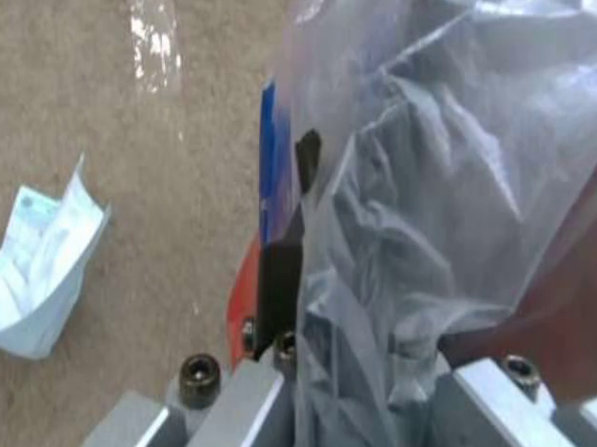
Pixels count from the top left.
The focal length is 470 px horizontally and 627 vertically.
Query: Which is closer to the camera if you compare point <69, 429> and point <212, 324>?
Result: point <69, 429>
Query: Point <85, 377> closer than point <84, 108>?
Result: yes
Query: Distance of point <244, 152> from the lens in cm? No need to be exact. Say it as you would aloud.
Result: forty-three centimetres
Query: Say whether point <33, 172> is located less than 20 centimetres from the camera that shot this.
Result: no
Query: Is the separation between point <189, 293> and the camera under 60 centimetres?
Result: yes
